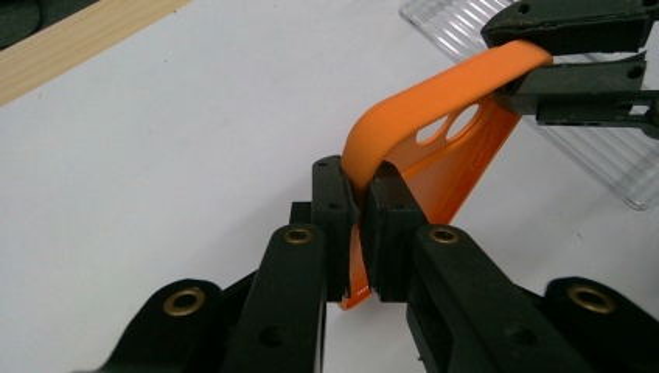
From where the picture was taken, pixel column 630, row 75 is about 8.3 centimeters away.
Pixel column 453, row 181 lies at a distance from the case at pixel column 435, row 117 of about 8.9 centimeters.
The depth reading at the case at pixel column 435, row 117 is 7.6 centimeters.
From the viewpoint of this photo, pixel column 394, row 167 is 9.3 centimeters away.
